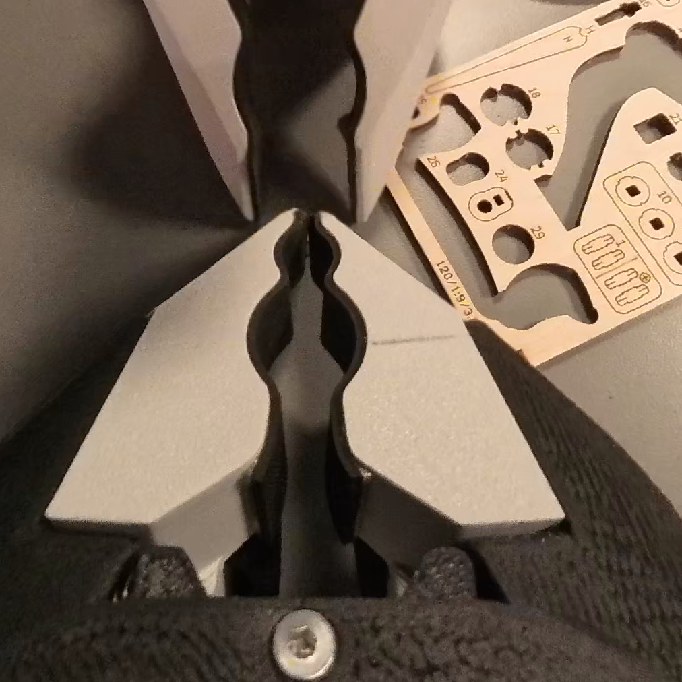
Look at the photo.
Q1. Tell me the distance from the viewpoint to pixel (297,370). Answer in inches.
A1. 5.8

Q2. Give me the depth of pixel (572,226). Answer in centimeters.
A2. 15.8

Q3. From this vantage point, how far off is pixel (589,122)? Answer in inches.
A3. 6.4

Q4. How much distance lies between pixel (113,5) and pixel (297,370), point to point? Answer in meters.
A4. 0.140

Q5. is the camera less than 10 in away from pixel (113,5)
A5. yes

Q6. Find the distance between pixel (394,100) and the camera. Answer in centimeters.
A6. 12.7

